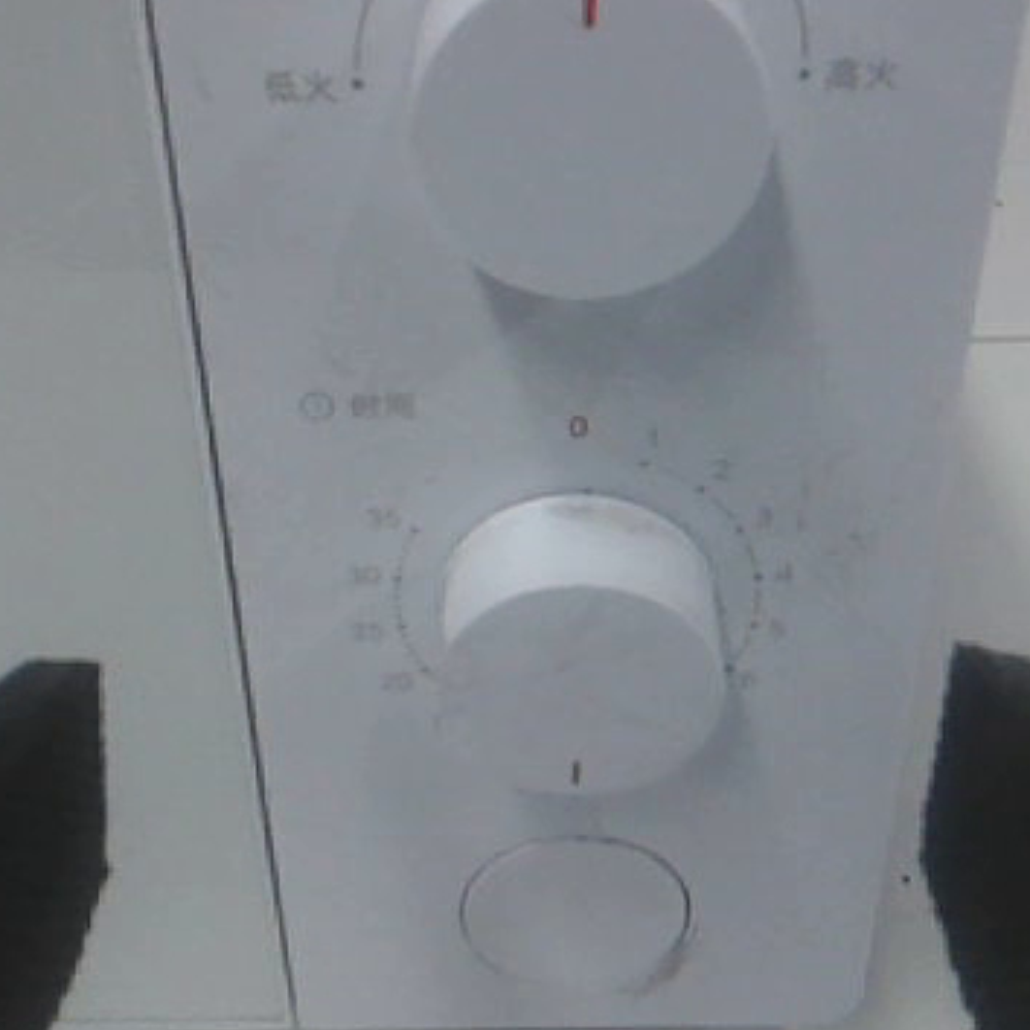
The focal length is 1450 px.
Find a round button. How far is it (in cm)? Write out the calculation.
Position in the image: (565, 912)
Opposite edges: (461, 915), (688, 915)
Span in pixels = 688 - 461 = 227 px
Real span: about 3.6 cm
Distance = focal length * real span / span in pixels = 1450 * 3.6 / 227 = 23.0 cm
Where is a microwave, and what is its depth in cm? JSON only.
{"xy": [321, 237], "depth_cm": 16.9}
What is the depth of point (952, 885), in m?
0.117
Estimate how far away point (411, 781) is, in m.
0.215
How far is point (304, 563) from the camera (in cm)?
19.4
